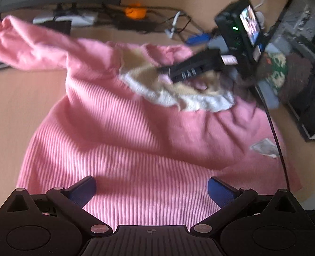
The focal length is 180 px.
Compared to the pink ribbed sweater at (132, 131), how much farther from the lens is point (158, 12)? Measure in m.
Roughly 0.248 metres.

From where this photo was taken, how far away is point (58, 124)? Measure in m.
Estimated at 0.167 metres.

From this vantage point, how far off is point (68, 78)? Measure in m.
Point (68, 78) sits about 0.216 metres away.

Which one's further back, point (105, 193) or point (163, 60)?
Point (163, 60) is further away.

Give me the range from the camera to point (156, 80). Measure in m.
That's 0.275 metres.

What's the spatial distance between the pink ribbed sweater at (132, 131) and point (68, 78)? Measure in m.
That's roughly 0.118 metres.

